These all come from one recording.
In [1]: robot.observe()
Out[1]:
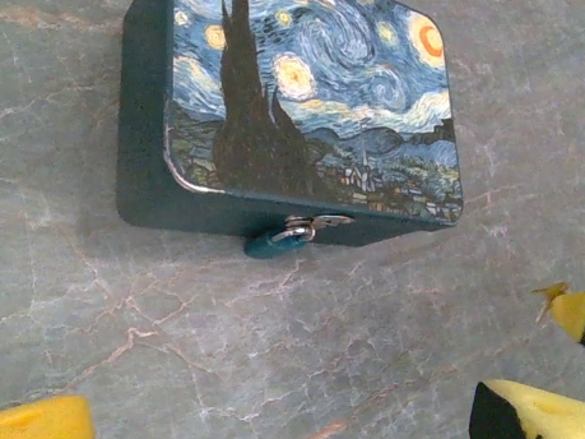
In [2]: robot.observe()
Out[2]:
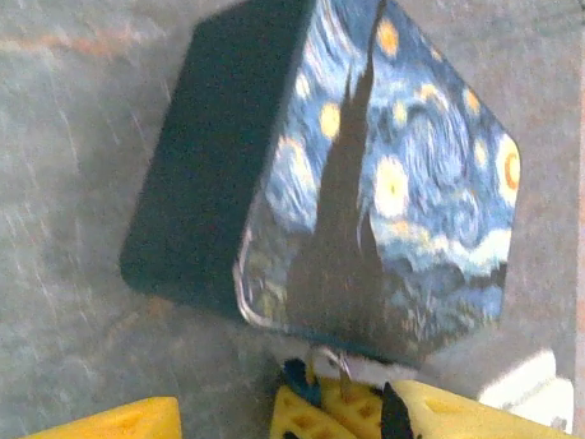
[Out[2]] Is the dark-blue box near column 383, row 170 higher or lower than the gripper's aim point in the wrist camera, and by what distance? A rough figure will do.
I'd say 10 millimeters up.
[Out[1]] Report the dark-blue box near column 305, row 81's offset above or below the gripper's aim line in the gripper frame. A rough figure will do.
Shift 30 millimeters up to line up.
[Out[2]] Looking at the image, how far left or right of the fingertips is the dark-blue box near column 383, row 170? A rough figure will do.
It comes to 37 millimeters right.
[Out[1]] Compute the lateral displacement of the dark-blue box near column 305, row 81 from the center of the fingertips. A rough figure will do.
11 millimeters right to line up with the dark-blue box near column 305, row 81.
